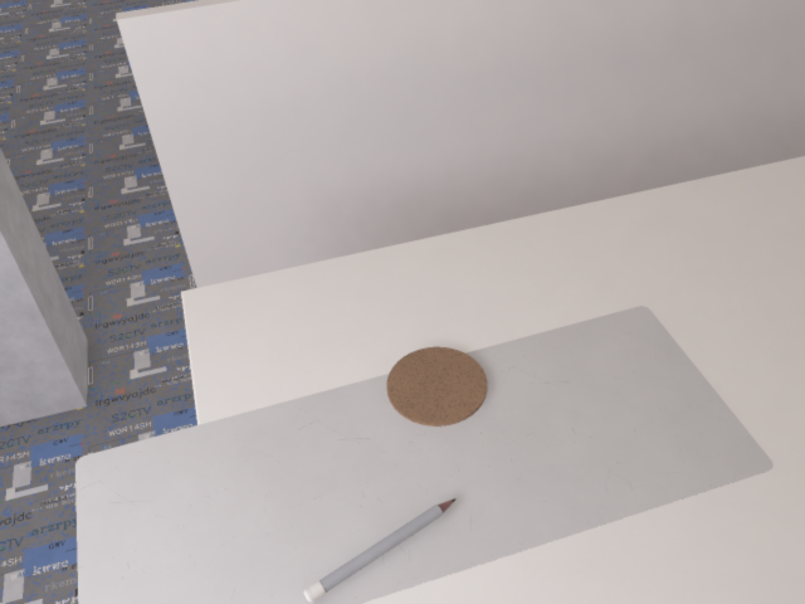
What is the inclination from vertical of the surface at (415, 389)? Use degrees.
90°.

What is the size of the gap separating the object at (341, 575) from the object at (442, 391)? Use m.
0.078 meters.

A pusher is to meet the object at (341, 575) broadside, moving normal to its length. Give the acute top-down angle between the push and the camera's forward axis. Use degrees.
35°.

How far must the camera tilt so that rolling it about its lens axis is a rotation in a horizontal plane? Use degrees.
47°.

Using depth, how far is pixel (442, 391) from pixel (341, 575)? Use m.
0.197 meters.

